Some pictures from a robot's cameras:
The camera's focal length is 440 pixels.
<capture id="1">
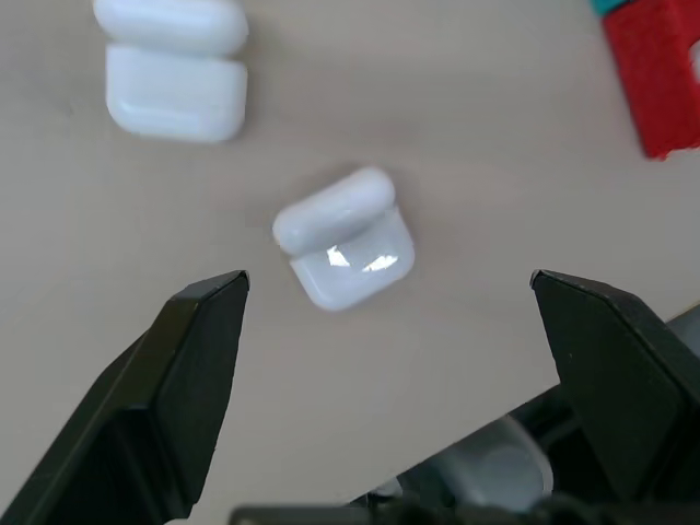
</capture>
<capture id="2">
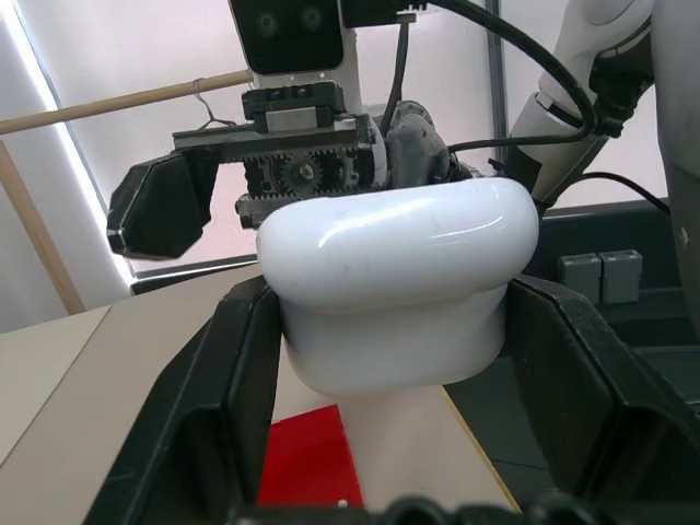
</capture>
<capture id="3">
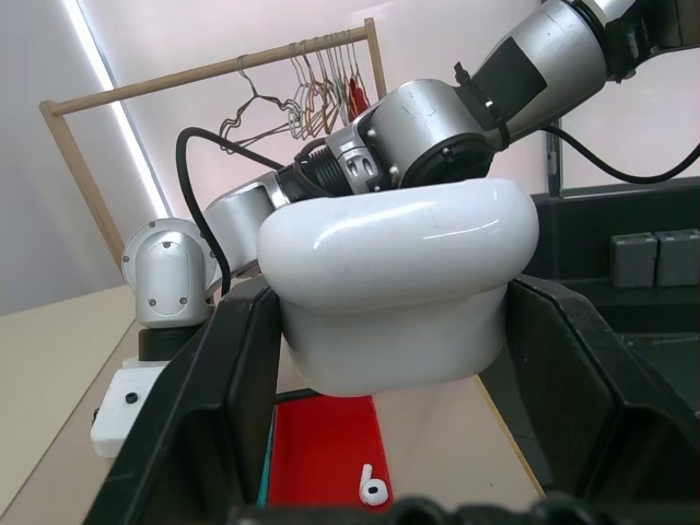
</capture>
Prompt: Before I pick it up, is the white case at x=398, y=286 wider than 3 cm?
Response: Yes

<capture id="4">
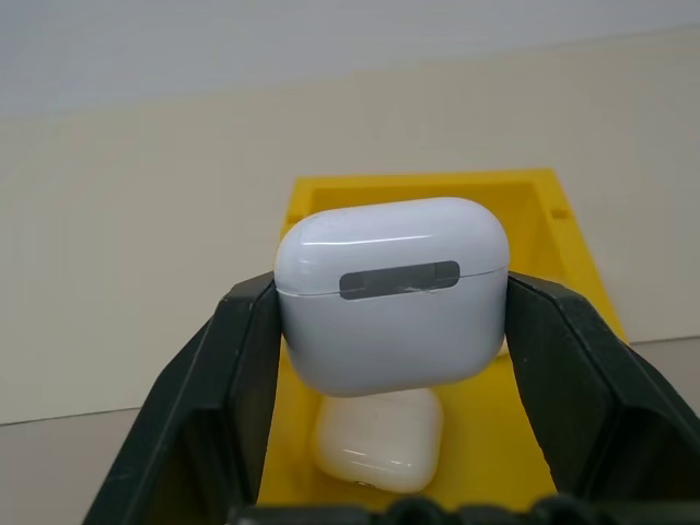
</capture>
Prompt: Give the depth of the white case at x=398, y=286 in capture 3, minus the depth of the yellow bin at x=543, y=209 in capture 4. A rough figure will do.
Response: -9 cm

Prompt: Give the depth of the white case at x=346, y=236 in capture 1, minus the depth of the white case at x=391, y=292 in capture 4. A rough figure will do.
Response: 8 cm

